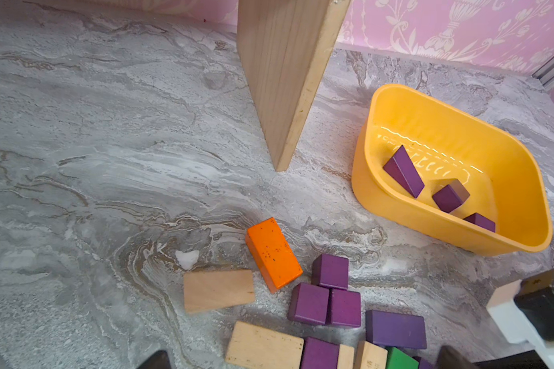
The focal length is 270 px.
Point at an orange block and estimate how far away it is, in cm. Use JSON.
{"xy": [273, 252], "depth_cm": 25.3}
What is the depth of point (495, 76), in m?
0.556
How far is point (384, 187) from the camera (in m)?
0.272
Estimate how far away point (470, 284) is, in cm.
33.5
